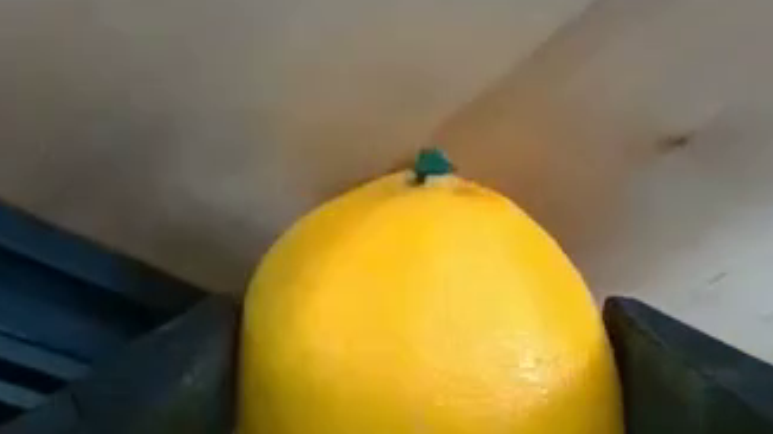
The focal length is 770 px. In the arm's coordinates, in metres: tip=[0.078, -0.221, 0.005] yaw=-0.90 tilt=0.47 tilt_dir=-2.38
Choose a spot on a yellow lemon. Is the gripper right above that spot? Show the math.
Yellow lemon: at (427, 401)
Going straight down, the gripper lands at: (398, 329)
Offset right in the image ≈ 0.000 m
Offset up in the image ≈ 0.016 m, ignoring height (the point only appears below the landing spot because of the viewpoint)
Image right, in the arm's axes = (cos(yaw), sin(yaw)) = (cos(-0.90), sin(-0.90)) = (0.622, -0.783)
Image up, in the arm's axes = (-sin(yaw), cos(yaw)) = (0.783, 0.622)
Move = offset right × image right + offset up × image up = 0.000 × (0.622, -0.783) + 0.016 × (0.783, 0.622) = (0.013, 0.010) m
Target = tip + move = (0.078, -0.221) + (0.013, 0.010) = (0.091, -0.211) m
Length of the move = √(0.013² + 0.010²) = 0.016 m
Lined up (within 0.02 m)? 0.016 < 0.02, so yes
